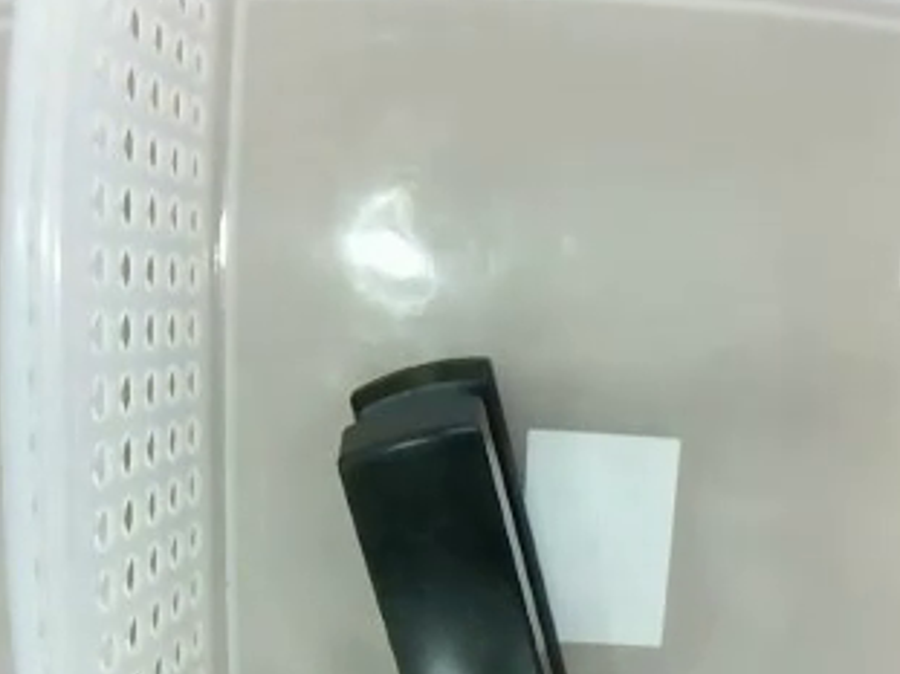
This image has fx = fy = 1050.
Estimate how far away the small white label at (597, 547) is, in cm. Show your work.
Actual span ≈ 5.1 cm
Endpoints: (592, 645), (604, 431)
Span in pixels = √((604 − 592)² + (645 − 431)²) = 214 px
Depth = focal length × actual span / span in pixels = 1050 × 5.1 / 214 = 25.0 cm
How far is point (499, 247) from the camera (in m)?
0.23
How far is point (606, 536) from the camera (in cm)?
24.3
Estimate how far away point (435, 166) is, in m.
0.23
